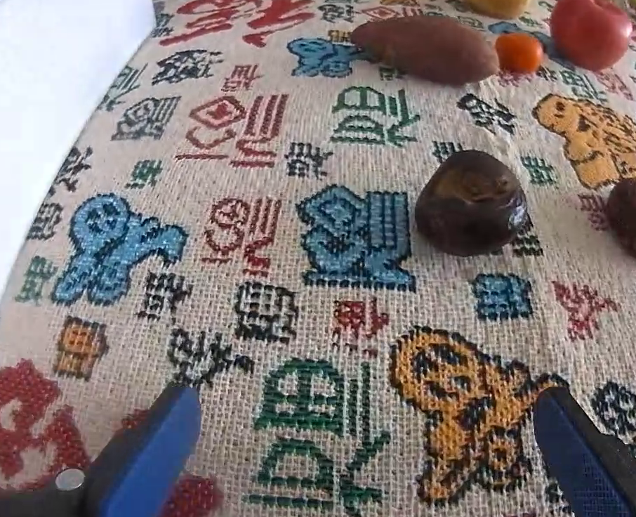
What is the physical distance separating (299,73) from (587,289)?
0.642 ft

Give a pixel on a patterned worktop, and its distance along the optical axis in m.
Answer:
[300,195], 0.179 m

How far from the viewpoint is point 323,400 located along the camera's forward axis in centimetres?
12.7

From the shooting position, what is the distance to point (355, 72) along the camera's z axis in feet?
0.796

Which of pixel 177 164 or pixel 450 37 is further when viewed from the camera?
pixel 450 37

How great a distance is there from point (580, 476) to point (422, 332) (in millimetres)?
74

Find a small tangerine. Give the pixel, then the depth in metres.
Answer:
(518, 51), 0.240 metres

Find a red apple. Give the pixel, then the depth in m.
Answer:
[590, 29], 0.238 m

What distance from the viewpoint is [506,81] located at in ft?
0.797

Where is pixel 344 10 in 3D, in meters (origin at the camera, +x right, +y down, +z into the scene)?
(0.017, -0.199, 0.308)

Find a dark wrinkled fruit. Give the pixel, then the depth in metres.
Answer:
(470, 213), 0.141 metres

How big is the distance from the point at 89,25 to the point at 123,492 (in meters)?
0.242

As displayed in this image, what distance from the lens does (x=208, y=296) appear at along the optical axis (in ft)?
0.491

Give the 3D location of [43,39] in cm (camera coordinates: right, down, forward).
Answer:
(-13.6, -10.5, 15.9)

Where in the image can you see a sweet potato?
[425, 48]

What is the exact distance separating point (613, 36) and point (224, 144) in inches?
11.15

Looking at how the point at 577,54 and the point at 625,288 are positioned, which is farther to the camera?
the point at 577,54

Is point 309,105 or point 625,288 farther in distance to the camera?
point 309,105

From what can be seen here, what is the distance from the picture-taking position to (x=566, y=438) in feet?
0.271

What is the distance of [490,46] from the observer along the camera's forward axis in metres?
0.214

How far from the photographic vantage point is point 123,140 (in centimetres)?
20.9

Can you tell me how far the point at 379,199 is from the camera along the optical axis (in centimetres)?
17.8
